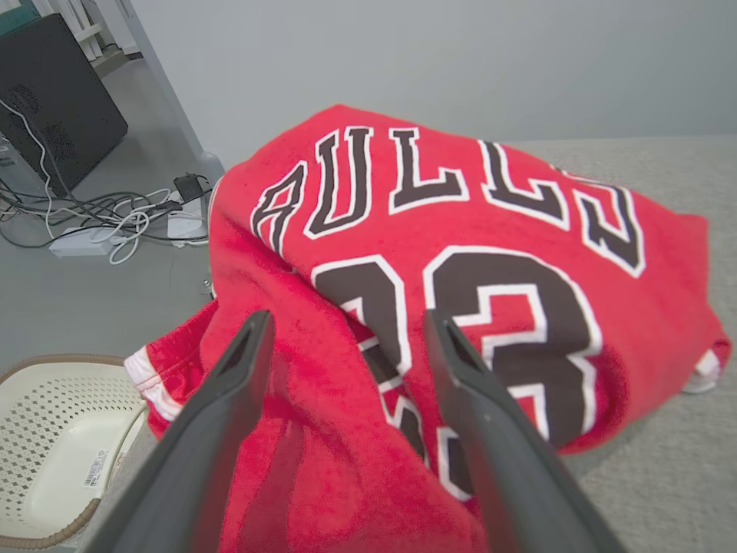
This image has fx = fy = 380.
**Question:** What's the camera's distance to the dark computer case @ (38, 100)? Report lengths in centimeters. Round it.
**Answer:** About 111 centimeters.

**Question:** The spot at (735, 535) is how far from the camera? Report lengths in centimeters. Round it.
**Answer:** It's about 12 centimeters away.

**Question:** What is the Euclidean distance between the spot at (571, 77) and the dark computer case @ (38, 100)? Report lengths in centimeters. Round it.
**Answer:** Approximately 146 centimeters.

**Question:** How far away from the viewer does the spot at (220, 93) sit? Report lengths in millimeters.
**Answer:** The camera is 644 millimeters from the spot at (220, 93).

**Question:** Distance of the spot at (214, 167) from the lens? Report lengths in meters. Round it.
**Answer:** 0.76 meters.

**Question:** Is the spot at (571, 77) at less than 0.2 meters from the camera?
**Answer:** Nope.

